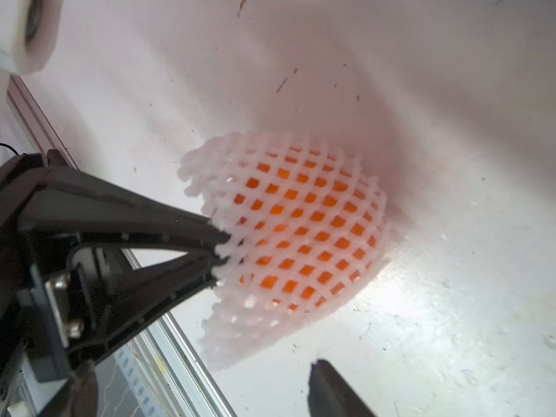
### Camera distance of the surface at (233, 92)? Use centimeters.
22.2 cm

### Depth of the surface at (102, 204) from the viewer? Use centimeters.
11.1 cm

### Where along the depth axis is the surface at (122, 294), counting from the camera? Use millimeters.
131 mm

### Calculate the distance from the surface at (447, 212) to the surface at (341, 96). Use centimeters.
7.3 cm

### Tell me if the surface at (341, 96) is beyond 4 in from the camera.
yes

